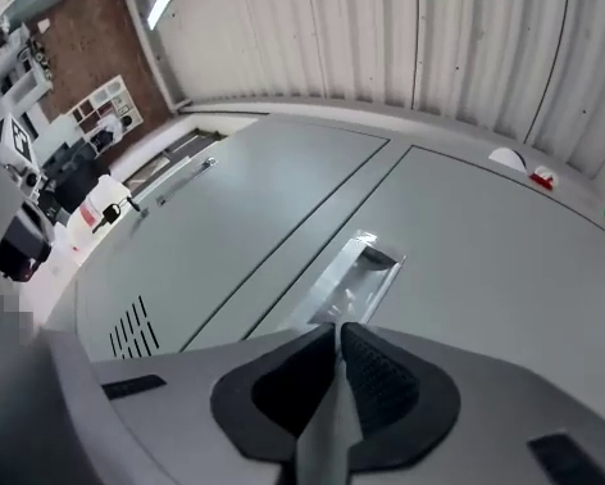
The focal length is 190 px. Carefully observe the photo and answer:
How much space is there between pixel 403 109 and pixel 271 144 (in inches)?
47.44

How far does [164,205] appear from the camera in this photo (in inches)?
9.87

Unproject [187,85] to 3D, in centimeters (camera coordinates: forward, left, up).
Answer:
(277.2, 224.4, 278.1)

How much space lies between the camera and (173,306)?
15.0 centimetres

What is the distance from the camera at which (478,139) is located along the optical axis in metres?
0.663

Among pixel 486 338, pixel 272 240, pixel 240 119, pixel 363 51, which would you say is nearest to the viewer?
pixel 486 338

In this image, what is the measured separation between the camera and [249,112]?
1880 mm

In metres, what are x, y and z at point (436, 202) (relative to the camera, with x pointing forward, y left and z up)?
(0.139, -0.114, 0.034)

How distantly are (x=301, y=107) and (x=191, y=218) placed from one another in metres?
1.564

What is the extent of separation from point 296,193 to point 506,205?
0.204 meters

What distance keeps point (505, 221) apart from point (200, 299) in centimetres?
25.9

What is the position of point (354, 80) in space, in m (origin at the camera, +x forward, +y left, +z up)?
(1.077, -0.322, 1.153)

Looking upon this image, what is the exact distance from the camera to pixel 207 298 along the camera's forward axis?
14.6 cm

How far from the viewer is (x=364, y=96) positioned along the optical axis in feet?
3.721

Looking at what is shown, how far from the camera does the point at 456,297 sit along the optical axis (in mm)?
95

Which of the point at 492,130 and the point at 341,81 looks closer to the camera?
the point at 492,130

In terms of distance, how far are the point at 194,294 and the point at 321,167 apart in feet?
0.571

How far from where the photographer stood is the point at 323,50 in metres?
1.035

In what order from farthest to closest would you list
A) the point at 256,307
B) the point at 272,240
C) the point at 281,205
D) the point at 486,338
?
the point at 281,205 → the point at 272,240 → the point at 256,307 → the point at 486,338

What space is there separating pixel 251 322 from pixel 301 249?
62mm

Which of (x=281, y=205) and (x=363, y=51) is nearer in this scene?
(x=281, y=205)

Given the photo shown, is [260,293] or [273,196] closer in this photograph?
[260,293]

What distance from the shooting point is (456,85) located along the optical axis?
2.140 ft
